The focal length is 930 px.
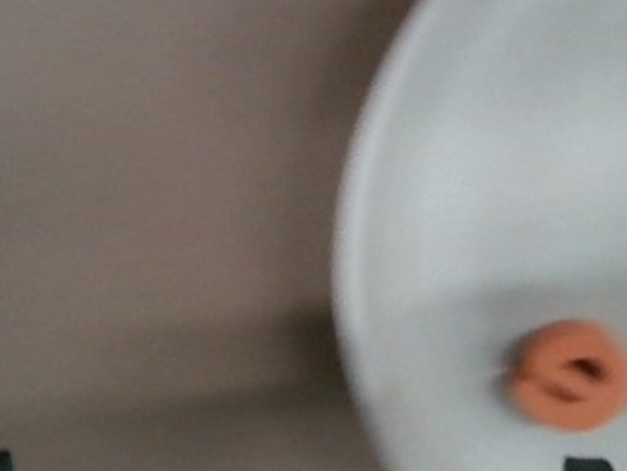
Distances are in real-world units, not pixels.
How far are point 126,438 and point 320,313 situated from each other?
0.06 metres

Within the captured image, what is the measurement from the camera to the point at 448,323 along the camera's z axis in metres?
0.21

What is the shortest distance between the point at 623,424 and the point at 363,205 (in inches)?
3.47

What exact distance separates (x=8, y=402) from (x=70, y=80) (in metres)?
0.08

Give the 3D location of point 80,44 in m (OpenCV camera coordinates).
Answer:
(-0.050, -0.041, 0.200)

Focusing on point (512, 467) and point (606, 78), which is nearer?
point (606, 78)

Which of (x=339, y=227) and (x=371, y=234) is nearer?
(x=371, y=234)

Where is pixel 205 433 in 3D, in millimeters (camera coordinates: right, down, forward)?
(-26, 47, 230)

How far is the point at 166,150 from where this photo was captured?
0.21 m

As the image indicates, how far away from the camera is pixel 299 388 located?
0.23 meters

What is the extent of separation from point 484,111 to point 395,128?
22mm

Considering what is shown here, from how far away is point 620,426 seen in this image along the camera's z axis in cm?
22.2

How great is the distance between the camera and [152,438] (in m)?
0.23

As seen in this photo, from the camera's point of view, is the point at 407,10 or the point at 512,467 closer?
the point at 407,10

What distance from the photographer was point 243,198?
0.690 ft

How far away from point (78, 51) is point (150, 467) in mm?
102

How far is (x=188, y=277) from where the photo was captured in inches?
8.54

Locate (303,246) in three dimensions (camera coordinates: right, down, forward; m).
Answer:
(-0.002, 0.002, 0.214)

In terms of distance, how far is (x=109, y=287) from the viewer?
21.8cm

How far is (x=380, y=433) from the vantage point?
200 millimetres

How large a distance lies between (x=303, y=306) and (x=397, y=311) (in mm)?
26
